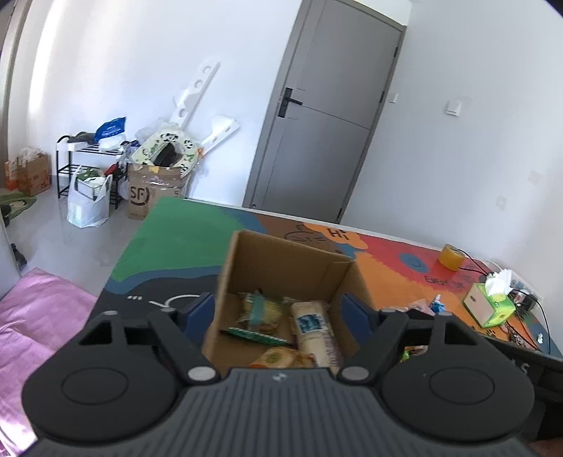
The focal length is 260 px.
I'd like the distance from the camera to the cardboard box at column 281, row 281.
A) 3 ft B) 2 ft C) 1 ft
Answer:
C
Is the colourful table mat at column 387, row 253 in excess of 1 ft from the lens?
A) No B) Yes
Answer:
B
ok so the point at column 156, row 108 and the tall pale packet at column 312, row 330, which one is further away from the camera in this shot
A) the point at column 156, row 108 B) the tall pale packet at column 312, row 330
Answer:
A
